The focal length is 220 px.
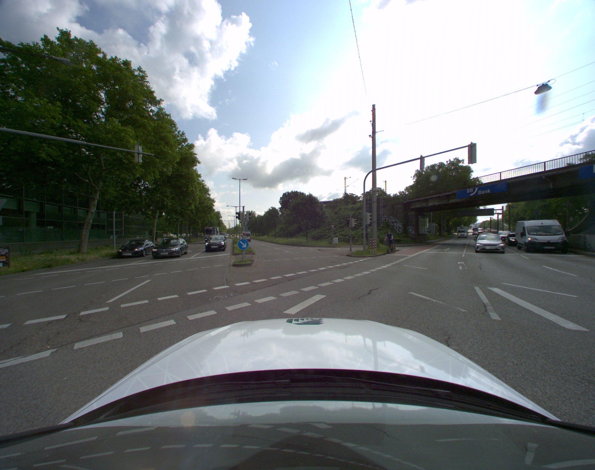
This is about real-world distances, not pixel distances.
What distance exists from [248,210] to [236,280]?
9.27 m

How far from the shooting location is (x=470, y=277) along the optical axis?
7690 millimetres

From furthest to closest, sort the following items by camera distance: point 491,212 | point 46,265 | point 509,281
point 491,212
point 46,265
point 509,281

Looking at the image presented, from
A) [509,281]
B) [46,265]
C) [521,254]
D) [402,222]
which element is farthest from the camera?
[402,222]

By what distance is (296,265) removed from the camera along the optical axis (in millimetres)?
11503

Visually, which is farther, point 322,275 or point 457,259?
point 457,259

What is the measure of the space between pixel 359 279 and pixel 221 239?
18.8m

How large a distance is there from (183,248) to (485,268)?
19356 millimetres

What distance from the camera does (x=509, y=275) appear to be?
307 inches

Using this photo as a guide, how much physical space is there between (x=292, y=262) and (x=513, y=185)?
80.2 ft

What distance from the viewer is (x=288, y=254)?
709 inches

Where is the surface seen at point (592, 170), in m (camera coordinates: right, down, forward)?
(21.35, -4.60, 16.34)

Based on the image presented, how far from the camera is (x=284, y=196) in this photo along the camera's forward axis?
240ft

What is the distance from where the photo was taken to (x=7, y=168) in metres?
14.1

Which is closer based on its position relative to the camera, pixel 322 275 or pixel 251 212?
pixel 322 275

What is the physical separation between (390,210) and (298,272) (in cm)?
3293

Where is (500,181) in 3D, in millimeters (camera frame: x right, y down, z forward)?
(19784, -5082, 22132)

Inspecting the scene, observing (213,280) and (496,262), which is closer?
(213,280)

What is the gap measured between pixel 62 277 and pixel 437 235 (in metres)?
68.3

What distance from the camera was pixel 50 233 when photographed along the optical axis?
43.3m

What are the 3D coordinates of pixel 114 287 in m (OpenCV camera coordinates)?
(-6.16, 1.76, 7.34)

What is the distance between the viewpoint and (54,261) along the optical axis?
12.9 metres

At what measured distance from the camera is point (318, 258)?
14849 millimetres
